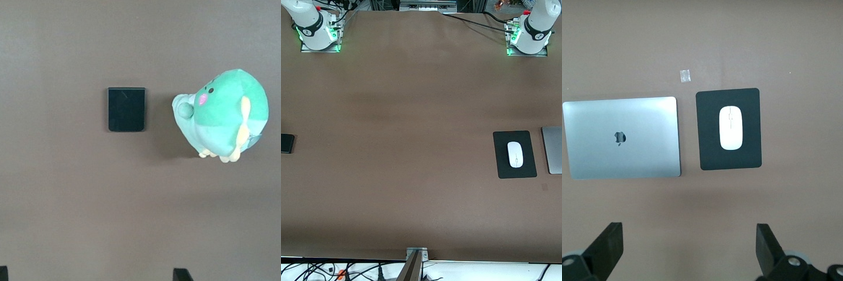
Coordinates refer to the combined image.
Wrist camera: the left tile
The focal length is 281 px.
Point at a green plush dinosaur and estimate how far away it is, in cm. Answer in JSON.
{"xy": [225, 115], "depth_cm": 38.9}
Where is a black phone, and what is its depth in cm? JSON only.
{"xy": [126, 108], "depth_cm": 55.1}
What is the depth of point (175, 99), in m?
0.54
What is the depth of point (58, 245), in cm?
64.7
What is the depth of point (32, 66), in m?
0.54
